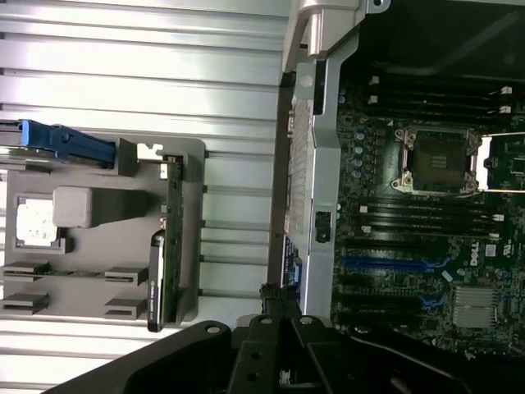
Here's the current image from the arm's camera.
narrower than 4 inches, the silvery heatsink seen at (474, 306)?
yes
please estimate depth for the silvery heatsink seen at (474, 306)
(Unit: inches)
13.8 inches, roughly.
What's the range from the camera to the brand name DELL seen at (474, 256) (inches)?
I'd estimate 14.0 inches.
